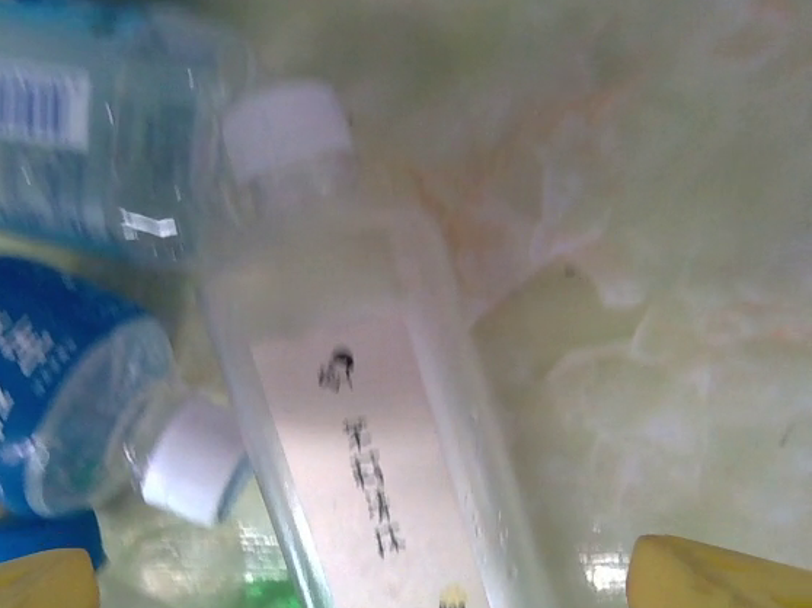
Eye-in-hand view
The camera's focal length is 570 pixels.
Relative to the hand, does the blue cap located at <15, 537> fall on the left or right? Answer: My answer: left.
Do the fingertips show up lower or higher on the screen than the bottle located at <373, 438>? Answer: The fingertips are lower in the 2D image.
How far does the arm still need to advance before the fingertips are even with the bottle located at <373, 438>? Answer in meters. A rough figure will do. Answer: Roughly 0.03 m ahead of the tips.
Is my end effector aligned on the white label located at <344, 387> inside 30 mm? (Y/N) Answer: Y.
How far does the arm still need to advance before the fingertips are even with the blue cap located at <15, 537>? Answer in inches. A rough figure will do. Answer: That'd be 2 in.
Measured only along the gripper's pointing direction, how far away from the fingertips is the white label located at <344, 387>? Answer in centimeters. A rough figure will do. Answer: 3 cm forward.
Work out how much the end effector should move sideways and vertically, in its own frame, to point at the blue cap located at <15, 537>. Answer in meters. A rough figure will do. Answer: The gripper should go 0.10 m left and 0.05 m down.
